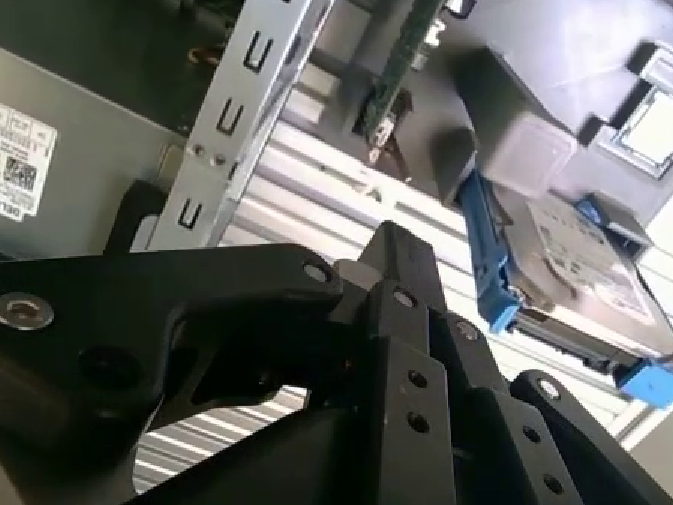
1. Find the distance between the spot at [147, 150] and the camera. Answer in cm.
It's roughly 21.0 centimetres from the lens.
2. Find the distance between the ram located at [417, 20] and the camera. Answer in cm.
It's roughly 27.4 centimetres from the lens.
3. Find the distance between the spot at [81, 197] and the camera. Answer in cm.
It's roughly 22.2 centimetres from the lens.
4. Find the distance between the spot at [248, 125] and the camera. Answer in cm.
It's roughly 18.8 centimetres from the lens.
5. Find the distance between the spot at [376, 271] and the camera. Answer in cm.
It's roughly 13.6 centimetres from the lens.
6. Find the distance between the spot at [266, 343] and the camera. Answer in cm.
It's roughly 10.5 centimetres from the lens.
